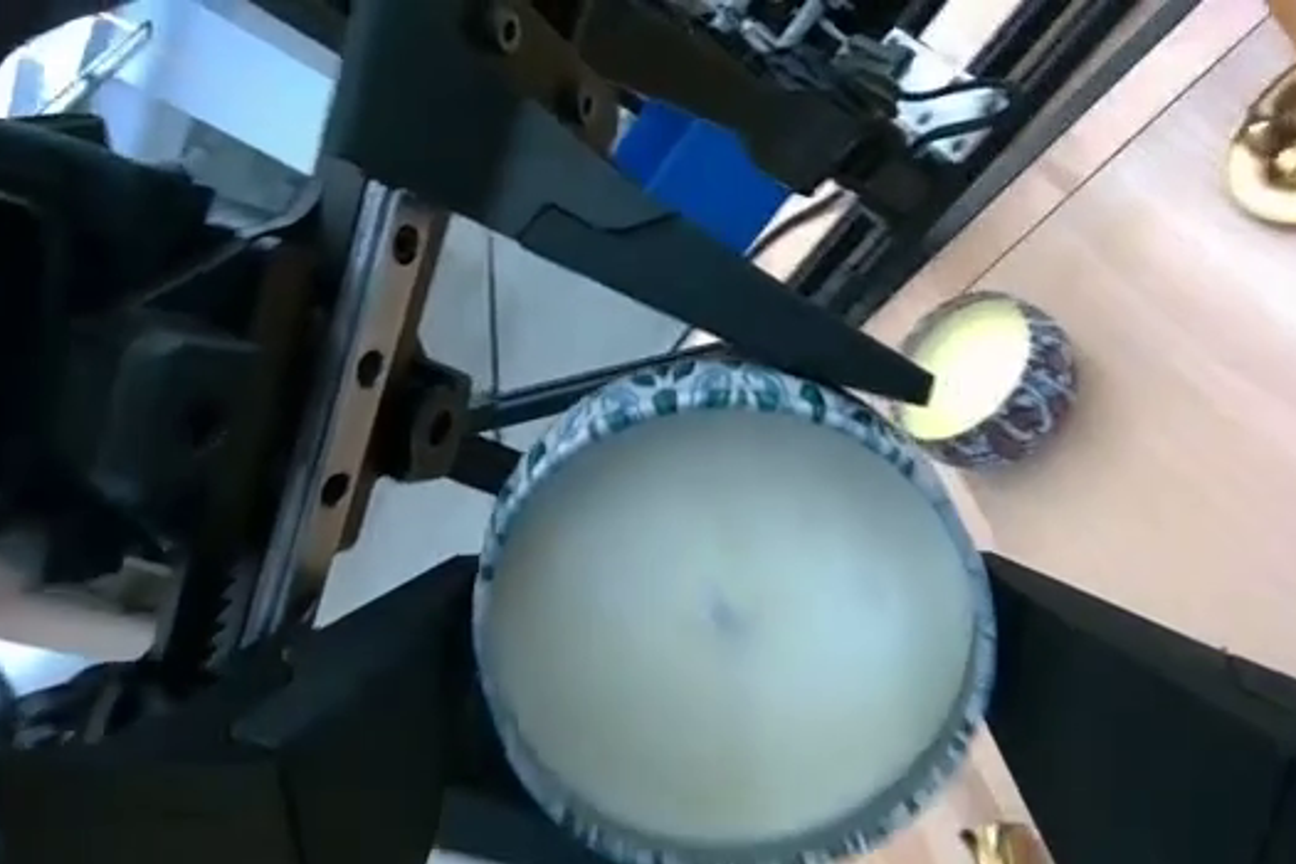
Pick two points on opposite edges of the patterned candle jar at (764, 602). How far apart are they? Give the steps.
Real span ≈ 5.8 cm
Endpoints: (500, 735), (951, 510)
Span in the image = √((951 − 500)² + (735 − 510)²) = 504 px
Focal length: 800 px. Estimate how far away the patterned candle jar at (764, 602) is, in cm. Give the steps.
Distance from the camera = focal length × real span ÷ span in the image = 800 × 5.8 ÷ 504 = 9.2 cm
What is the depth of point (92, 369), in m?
0.11
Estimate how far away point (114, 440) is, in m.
0.11
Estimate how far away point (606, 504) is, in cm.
8.9
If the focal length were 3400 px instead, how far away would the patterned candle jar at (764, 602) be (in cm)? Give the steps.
Distance from the camera = focal length × real span ÷ span in the image = 3400 × 5.8 ÷ 504 = 39.1 cm
